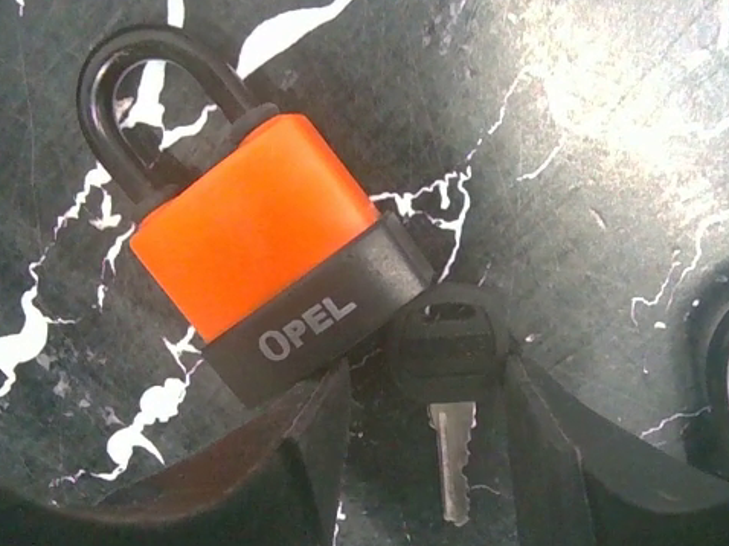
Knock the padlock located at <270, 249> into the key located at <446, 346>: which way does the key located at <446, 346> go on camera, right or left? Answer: Right.
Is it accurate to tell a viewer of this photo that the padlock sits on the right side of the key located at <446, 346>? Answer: No.
